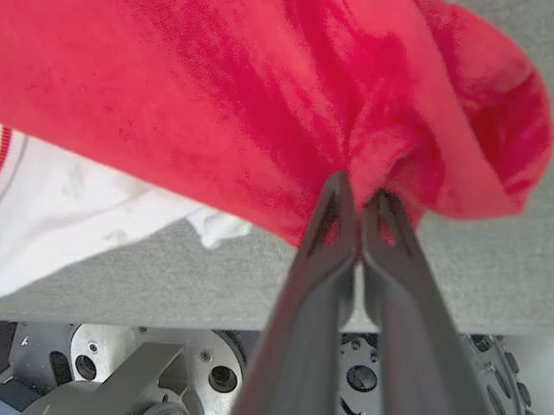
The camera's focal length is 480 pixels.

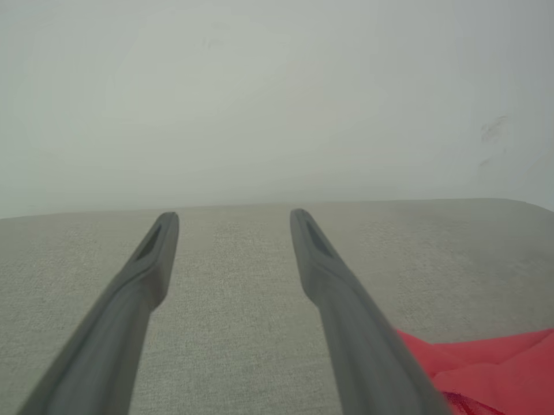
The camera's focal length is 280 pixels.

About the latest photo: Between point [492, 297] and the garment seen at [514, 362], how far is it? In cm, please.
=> The 3D distance between the garment seen at [514, 362] and point [492, 297] comes to 8.7 cm.
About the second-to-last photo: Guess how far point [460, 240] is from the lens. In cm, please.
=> Measured from the camera, point [460, 240] is 13.3 cm away.
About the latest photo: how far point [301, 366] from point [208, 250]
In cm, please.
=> In the real scene, point [301, 366] and point [208, 250] are separated by 17.0 cm, point to point.
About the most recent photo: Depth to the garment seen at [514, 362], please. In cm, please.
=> The garment seen at [514, 362] has a depth from the camera of 24.4 cm.
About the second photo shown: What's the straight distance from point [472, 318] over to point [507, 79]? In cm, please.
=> Point [472, 318] and point [507, 79] sit about 68.7 cm from each other.
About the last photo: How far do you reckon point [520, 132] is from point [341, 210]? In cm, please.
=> A straight line from point [520, 132] to point [341, 210] would be 66.0 cm long.
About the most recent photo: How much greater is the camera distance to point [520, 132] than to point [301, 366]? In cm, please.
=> The difference in camera distance, point [520, 132] minus point [301, 366], is 56.3 cm.
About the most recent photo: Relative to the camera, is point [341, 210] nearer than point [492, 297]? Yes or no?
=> No
